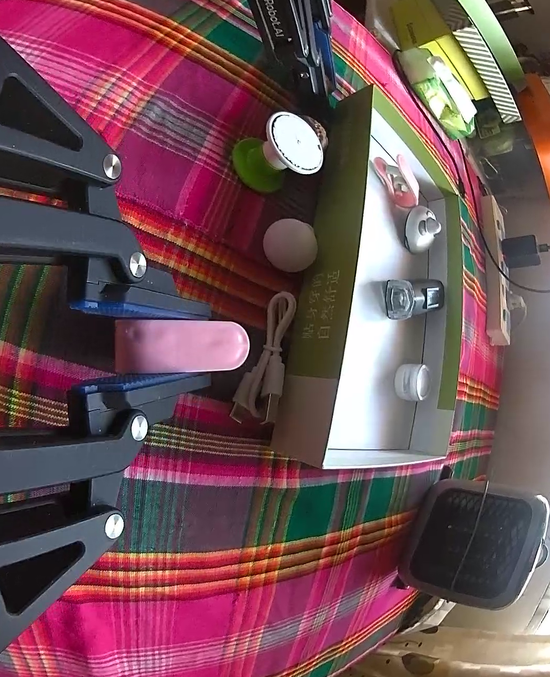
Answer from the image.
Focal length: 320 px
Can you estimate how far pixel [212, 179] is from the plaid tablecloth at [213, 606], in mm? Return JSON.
{"value_mm": 218}
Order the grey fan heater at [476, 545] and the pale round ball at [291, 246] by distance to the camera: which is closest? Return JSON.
{"value": "pale round ball"}
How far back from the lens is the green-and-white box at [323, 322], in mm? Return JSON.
{"value_mm": 143}
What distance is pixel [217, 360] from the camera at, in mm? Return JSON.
{"value_mm": 112}
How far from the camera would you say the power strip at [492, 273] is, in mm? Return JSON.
{"value_mm": 408}
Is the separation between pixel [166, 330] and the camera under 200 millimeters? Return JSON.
{"value": true}
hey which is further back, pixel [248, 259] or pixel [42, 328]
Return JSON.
{"value": "pixel [248, 259]"}
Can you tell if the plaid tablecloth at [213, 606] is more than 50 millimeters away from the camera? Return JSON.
{"value": true}
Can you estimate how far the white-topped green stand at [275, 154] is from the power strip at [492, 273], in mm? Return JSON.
{"value_mm": 440}
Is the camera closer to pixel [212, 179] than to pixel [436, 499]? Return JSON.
{"value": true}
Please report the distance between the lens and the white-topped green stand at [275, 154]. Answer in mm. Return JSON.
{"value_mm": 122}
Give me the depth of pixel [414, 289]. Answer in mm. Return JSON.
{"value_mm": 206}
